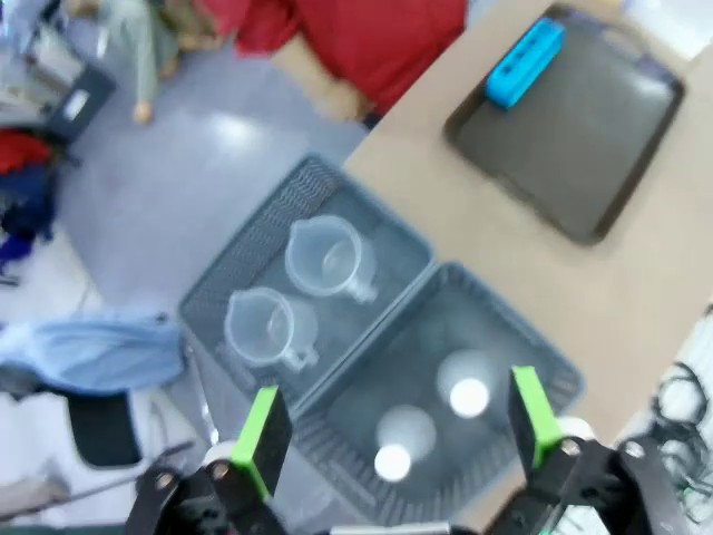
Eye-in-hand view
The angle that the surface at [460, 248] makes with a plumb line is 90 deg.
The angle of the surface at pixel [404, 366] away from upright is 89 deg.
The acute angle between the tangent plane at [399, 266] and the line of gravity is 89 deg.
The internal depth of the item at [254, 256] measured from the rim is 11.2 centimetres.
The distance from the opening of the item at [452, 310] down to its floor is 11.5 centimetres.
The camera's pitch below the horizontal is 73 deg.
